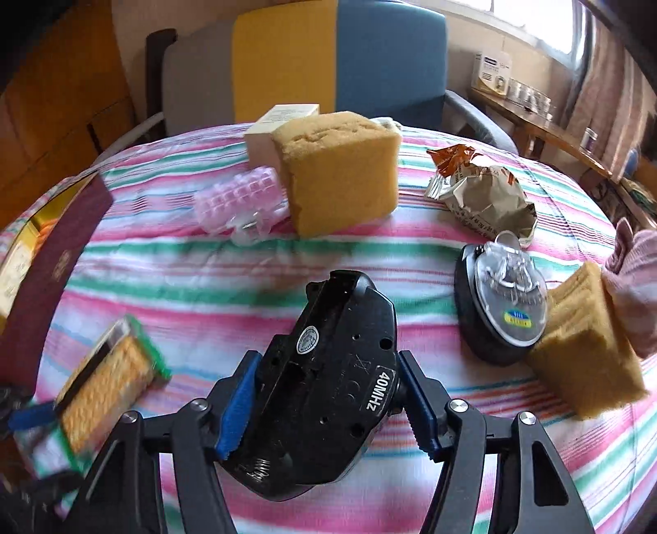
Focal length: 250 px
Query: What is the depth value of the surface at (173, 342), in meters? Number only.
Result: 0.13
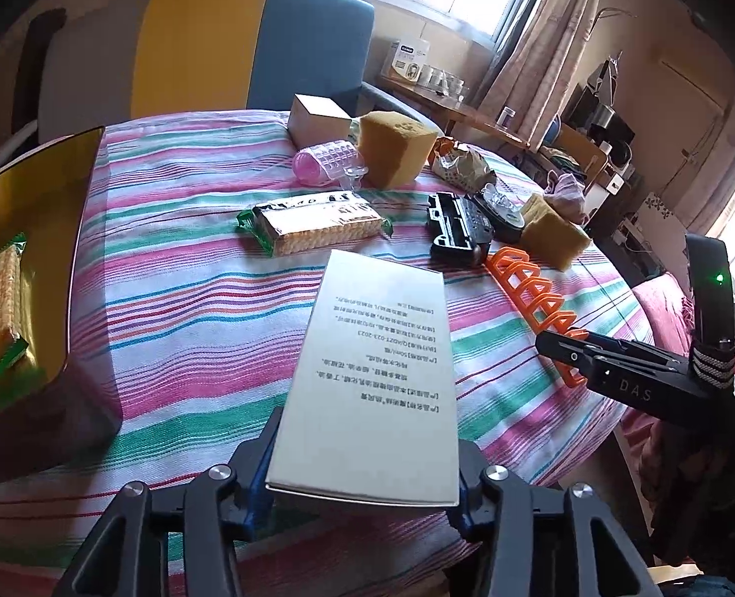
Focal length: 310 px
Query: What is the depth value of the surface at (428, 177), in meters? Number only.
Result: 0.37
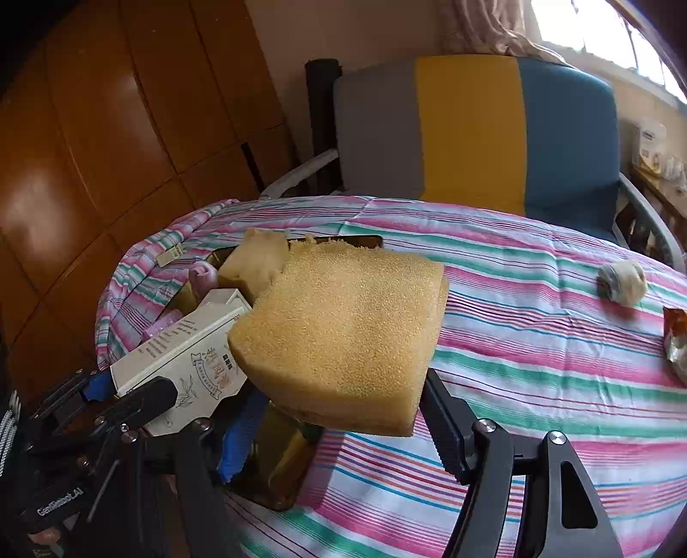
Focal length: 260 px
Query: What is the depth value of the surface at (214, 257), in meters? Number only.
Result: 0.37
